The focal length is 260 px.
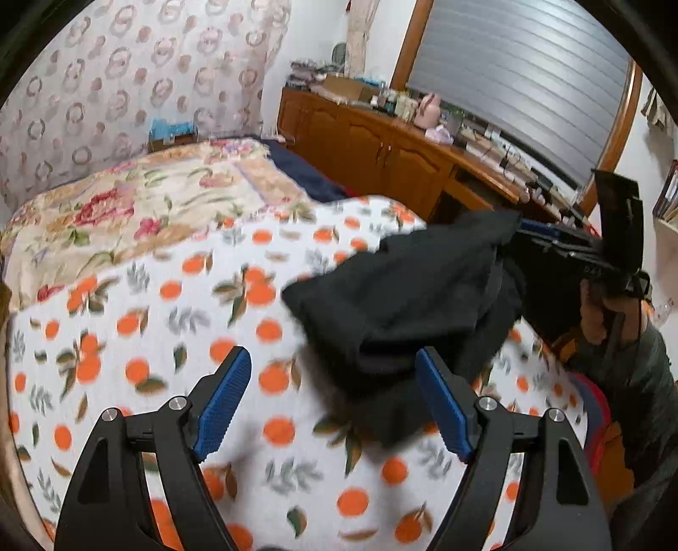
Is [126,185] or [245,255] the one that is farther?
[126,185]

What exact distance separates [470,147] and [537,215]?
96.5cm

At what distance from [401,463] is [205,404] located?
0.142m

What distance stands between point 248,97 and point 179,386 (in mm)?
2002

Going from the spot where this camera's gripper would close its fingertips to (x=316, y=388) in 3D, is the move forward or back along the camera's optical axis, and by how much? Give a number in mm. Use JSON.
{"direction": "forward", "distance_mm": 41}

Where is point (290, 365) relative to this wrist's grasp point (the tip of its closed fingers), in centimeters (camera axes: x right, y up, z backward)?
(-3.0, -2.2, -4.7)

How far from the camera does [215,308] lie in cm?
19.1

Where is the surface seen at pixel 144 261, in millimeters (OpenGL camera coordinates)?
(-177, 23, -198)

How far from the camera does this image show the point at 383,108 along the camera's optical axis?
138.9cm

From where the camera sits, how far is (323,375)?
179mm

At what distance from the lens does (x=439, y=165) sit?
3.488 feet

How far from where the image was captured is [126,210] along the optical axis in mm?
588

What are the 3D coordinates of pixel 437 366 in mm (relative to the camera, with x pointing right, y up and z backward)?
(41, -32, -95)

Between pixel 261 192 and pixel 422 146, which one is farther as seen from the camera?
pixel 422 146

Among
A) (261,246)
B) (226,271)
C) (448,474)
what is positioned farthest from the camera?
(261,246)

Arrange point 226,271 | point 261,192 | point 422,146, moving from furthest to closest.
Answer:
point 422,146
point 261,192
point 226,271

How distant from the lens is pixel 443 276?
180 millimetres

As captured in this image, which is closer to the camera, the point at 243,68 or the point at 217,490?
the point at 217,490

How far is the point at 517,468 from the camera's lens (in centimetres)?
14.2

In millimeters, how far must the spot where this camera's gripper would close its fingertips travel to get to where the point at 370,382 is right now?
42

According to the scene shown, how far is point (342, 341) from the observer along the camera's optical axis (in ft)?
0.503

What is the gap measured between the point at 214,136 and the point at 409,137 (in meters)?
1.344

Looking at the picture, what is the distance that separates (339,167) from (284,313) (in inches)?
60.66

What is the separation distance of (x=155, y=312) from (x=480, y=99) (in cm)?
177.0

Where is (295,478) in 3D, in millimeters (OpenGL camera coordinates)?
(-23, -117, -126)

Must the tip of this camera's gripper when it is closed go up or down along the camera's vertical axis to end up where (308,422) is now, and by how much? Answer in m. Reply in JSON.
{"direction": "down", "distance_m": 0.054}

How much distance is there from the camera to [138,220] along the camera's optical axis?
22.52 inches
